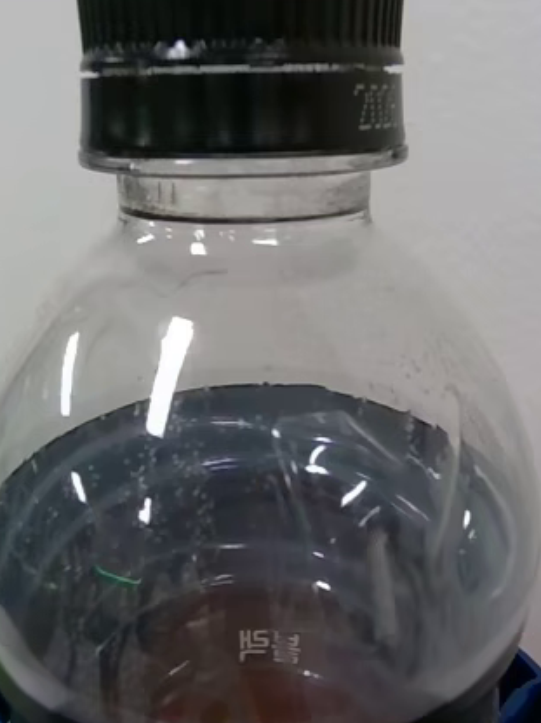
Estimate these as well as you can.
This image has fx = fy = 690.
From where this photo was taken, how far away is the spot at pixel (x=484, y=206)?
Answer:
Roughly 22.2 centimetres from the viewpoint.
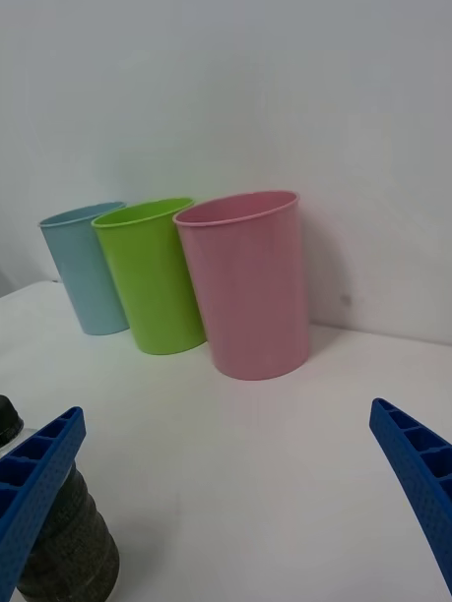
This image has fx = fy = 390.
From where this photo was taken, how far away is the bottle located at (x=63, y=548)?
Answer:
Roughly 26.0 centimetres from the viewpoint.
